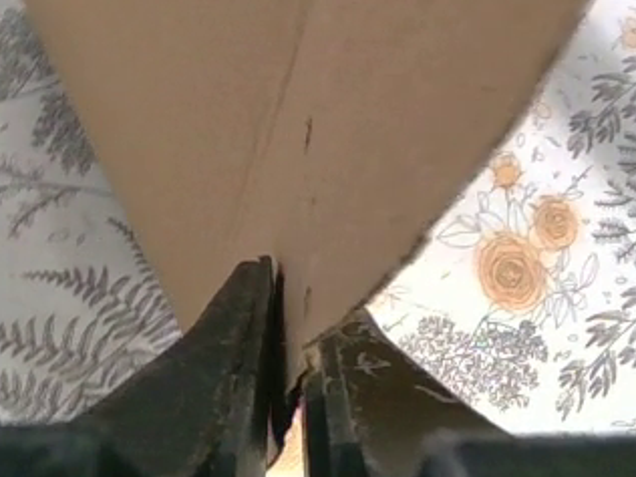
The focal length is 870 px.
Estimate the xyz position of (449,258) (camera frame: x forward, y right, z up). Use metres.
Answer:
(0.436, 0.066, -0.009)

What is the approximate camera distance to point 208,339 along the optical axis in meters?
0.104

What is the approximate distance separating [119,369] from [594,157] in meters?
0.285

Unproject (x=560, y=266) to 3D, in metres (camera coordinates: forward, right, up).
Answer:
(0.460, 0.128, -0.014)

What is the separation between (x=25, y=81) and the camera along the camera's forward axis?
38.0cm

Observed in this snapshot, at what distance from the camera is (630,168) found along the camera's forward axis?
494 millimetres

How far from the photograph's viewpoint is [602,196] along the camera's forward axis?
482 millimetres

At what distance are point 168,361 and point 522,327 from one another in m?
0.367

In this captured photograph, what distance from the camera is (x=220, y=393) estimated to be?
89 mm

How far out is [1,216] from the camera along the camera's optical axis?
0.363 m

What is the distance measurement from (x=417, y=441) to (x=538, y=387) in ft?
1.246

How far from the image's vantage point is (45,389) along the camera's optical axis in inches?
13.94

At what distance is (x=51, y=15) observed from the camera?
346mm

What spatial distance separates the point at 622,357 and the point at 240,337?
39.6 centimetres

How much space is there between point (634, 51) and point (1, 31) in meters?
0.362

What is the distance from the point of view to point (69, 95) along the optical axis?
377 millimetres

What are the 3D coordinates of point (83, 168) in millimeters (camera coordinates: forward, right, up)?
(381, -104, 32)
